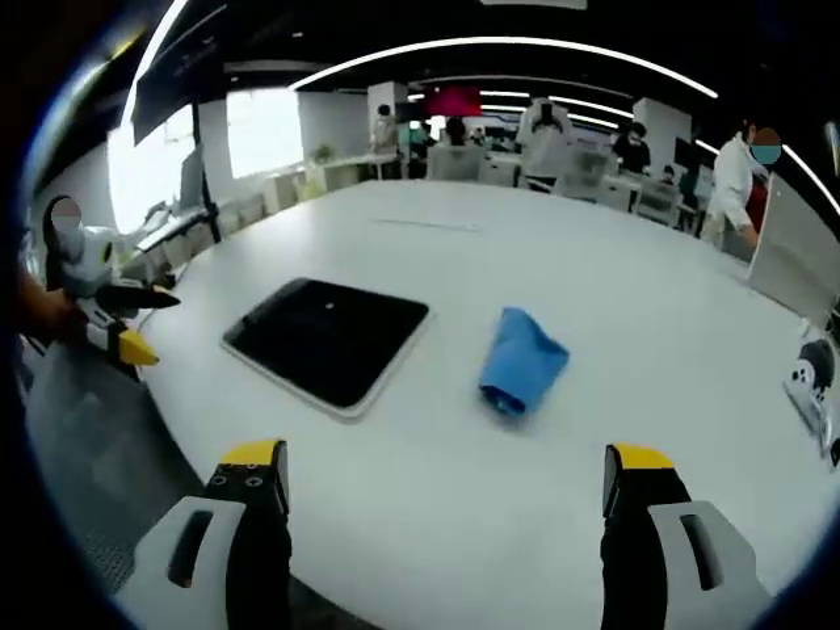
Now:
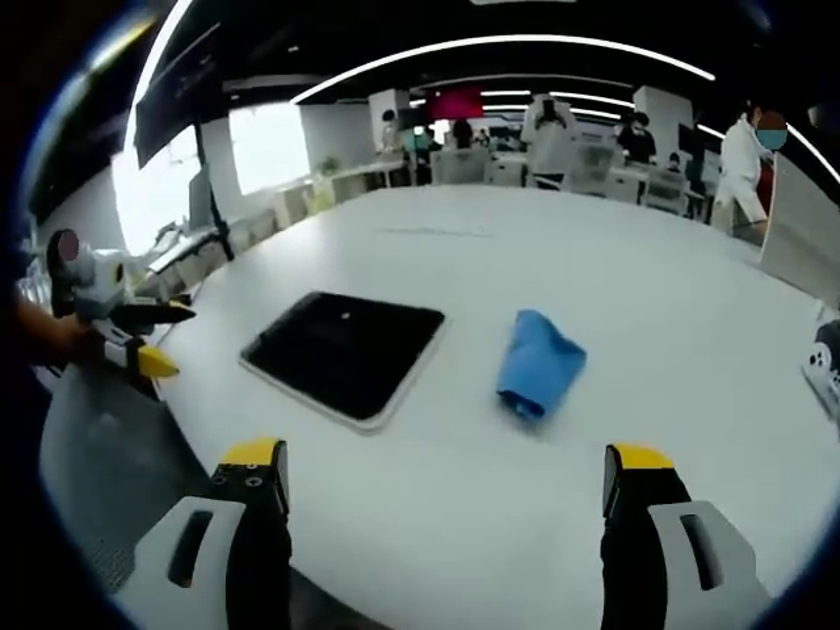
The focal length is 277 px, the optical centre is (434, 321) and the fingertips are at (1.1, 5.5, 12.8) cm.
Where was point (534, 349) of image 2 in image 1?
[518, 345]
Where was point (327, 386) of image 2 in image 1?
[309, 373]
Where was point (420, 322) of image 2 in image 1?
[405, 314]
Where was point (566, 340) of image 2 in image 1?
[550, 340]
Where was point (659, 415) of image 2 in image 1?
[643, 417]
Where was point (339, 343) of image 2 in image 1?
[322, 330]
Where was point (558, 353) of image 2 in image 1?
[541, 351]
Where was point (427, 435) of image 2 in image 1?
[408, 425]
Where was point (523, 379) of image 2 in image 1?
[505, 375]
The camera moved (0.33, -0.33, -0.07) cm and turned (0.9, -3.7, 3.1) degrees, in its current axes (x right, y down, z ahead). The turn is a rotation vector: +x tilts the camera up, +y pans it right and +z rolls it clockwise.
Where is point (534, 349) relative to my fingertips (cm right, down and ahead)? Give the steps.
Same point in image 1: (518, 345)
Lens distortion: small
With the camera's turn undone = (518, 345) rotated by (-0.9, 3.7, -3.1) degrees = (539, 345)
Shift in x = 539 - 534 = 5 px, too small to triangulate
Depth ≈ 22.3 cm
Right of the camera ≈ 8.4 cm
Down from the camera ≈ 2.3 cm
From the fingertips = (right, down, depth) - fingertips = (8.4, 2.3, 22.3) - (1.1, 5.5, 12.8) = (7.3, -3.2, 9.5) cm
Between the fingers? no
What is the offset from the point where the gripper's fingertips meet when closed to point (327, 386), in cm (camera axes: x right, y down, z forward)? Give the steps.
Same point in image 1: (309, 373)
Lens distortion: small
With the camera's turn undone = (309, 373) rotated by (-0.9, 3.7, -3.1) degrees = (333, 382)
Shift in x = 333 - 327 = 6 px, too small to triangulate
Depth ≈ 24.0 cm
Right of the camera ≈ -10.0 cm
Down from the camera ≈ 6.1 cm
From the fingertips = (right, down, depth) - fingertips = (-10.0, 6.1, 24.0) - (1.1, 5.5, 12.8) = (-11.1, 0.6, 11.2) cm
Between the fingers? no
